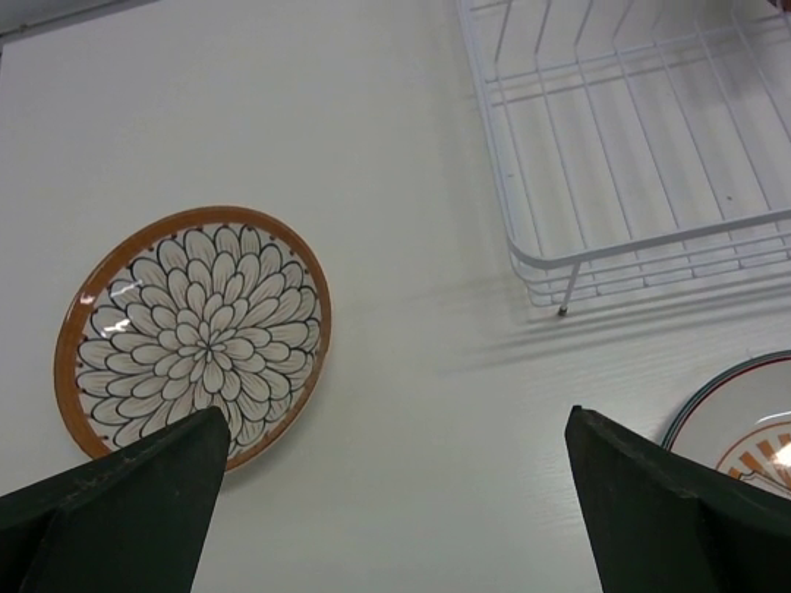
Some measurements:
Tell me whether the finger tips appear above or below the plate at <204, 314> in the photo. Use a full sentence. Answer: The finger tips appear below the plate at <204, 314> in the photo.
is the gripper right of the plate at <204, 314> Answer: yes
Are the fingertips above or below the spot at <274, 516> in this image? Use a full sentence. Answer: The fingertips appear above the spot at <274, 516> in the image.
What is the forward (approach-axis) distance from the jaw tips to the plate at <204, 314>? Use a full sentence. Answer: In the pointing direction, the distance still to close between the jaws and the plate at <204, 314> is 8.5 in.
